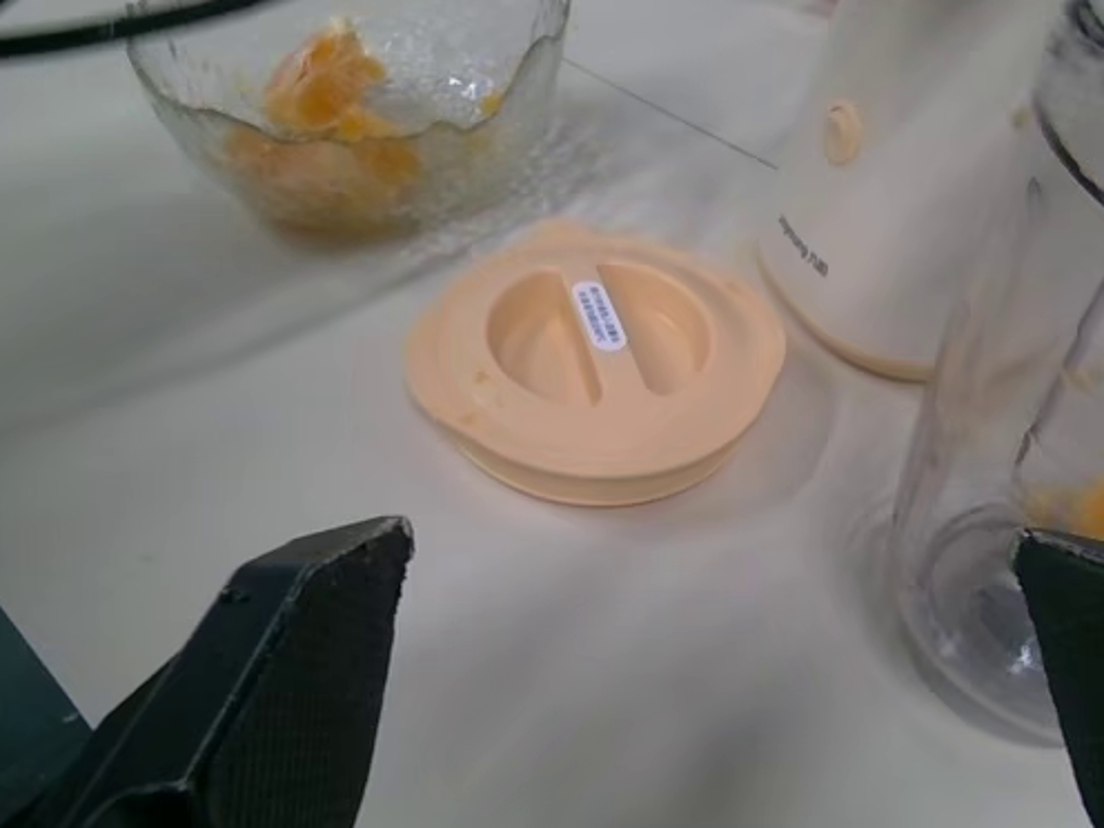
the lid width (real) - 12.2cm
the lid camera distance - 30.9cm
